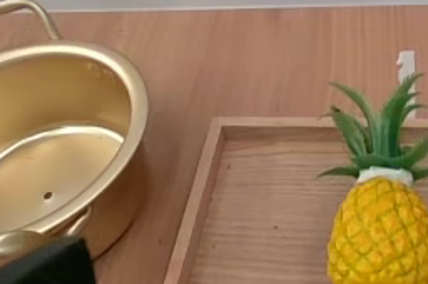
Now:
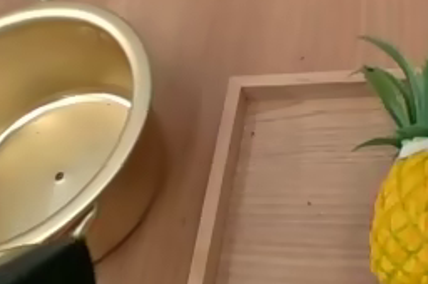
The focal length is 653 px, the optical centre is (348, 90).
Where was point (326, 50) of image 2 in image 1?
[298, 103]
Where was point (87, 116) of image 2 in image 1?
[79, 145]
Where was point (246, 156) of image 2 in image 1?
[222, 185]
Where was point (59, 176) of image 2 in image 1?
[47, 195]
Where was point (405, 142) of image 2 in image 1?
[362, 171]
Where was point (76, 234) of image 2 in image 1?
[70, 234]
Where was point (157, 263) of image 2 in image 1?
[134, 273]
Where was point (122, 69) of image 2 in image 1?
[119, 103]
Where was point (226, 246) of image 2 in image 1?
[199, 259]
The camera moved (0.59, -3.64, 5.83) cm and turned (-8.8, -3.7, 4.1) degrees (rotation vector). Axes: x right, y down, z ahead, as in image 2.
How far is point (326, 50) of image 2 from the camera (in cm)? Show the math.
Match in image 1: (298, 103)
Lens distortion: small
Corrected for the turn = (298, 103) rotated by (8.8, 3.7, -4.1) degrees = (338, 4)
Disparity in y = 4 - 50 = -46 px
Pixels from centre = 4 - 90 = -86 px
Depth = (focal length * move down - pixels from centre * move ahead) / disparity = (653 * (-3.64) - (-86) * 5.83) / (-46) = (-2376.92 - (-501.38)) / (-46) = -1875.54 / (-46) = 40.8 cm
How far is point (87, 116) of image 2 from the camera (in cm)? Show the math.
Match in image 1: (79, 145)
Lens distortion: small
Corrected for the turn = (79, 145) rotated by (8.8, 3.7, -4.1) degrees = (129, 62)
Disparity in y = 62 - 116 = -54 px
Pixels from centre = 62 - 90 = -28 px
Depth = (focal length * move down - pixels from centre * move ahead) / disparity = (653 * (-3.64) - (-28) * 5.83) / (-54) = (-2376.92 - (-163.24)) / (-54) = -2213.68 / (-54) = 41.0 cm
